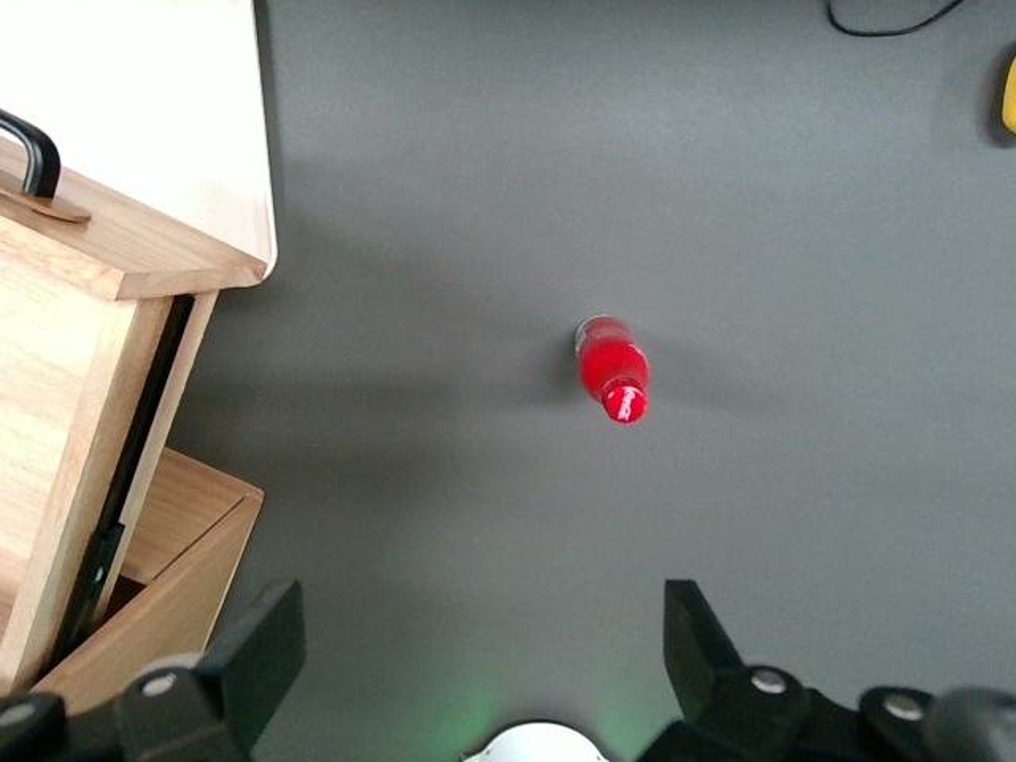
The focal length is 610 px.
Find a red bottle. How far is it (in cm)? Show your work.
Location: (615, 372)
Endpoints: (578, 369), (648, 369)
Size in the image = 648 − 578 = 70 px
Actual size ≈ 5.3 cm
Depth = focal length × actual size / size in the image = 610 × 5.3 / 70 = 46.2 cm
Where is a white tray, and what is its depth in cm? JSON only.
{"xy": [159, 96], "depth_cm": 53.4}
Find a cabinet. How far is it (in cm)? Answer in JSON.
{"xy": [175, 531], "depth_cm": 52.6}
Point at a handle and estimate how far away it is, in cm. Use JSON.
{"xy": [34, 150], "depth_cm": 29.6}
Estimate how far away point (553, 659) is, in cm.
67.5
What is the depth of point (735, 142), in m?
0.525
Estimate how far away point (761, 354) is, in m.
0.574
